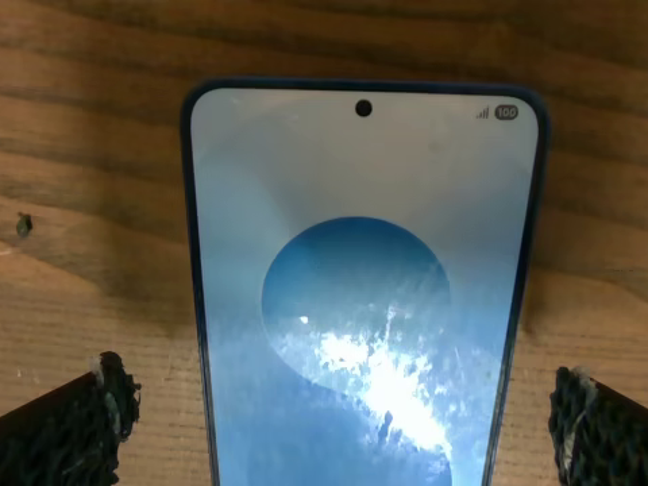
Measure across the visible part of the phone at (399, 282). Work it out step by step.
True span ≈ 8.1 cm
Endpoints: (193, 282), (524, 282)
Span in the image = 524 − 193 = 331 px
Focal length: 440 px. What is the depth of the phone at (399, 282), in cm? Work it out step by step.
Distance = focal length × true span / span in the image = 440 × 8.1 / 331 = 10.8 cm
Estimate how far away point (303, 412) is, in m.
0.118
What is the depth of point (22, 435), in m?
0.067
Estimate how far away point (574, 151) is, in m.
0.098
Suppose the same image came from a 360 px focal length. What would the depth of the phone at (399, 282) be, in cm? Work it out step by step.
Distance = focal length × true span / span in the image = 360 × 8.1 / 331 = 8.8 cm
